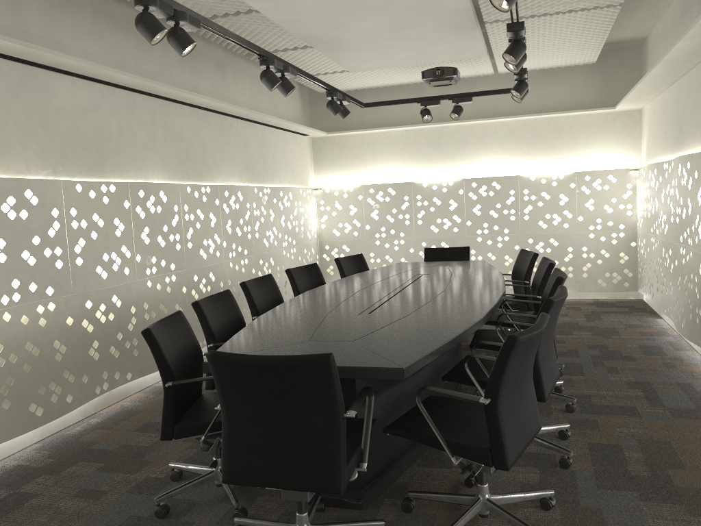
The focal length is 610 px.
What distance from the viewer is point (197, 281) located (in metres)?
4.74

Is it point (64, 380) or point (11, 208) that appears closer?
point (11, 208)

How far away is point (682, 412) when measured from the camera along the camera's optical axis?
3.21 m

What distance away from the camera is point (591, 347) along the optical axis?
4.66 meters

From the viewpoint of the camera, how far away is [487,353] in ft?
15.2

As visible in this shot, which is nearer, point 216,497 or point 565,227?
point 216,497

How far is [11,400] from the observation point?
120 inches

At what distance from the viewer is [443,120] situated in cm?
700

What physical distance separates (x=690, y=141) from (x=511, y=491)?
3.26 meters

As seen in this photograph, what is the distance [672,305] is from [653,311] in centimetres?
107

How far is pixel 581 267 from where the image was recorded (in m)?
6.60

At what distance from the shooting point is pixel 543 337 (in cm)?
258

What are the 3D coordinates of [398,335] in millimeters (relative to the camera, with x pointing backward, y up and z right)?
(-2432, -289, 191)

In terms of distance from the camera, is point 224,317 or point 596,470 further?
point 224,317

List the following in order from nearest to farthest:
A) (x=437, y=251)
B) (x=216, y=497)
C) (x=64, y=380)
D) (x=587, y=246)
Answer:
1. (x=216, y=497)
2. (x=64, y=380)
3. (x=437, y=251)
4. (x=587, y=246)

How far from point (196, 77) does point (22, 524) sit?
3592mm

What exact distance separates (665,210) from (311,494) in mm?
4203

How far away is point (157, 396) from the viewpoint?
157 inches

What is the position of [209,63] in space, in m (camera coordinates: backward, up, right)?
(-5.14, 1.69, -1.19)

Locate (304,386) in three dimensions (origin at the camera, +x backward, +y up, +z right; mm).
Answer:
(-1823, -371, -139)

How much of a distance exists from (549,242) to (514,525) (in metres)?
4.97

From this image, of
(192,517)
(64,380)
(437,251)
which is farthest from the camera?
(437,251)

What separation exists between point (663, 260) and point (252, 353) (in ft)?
13.5
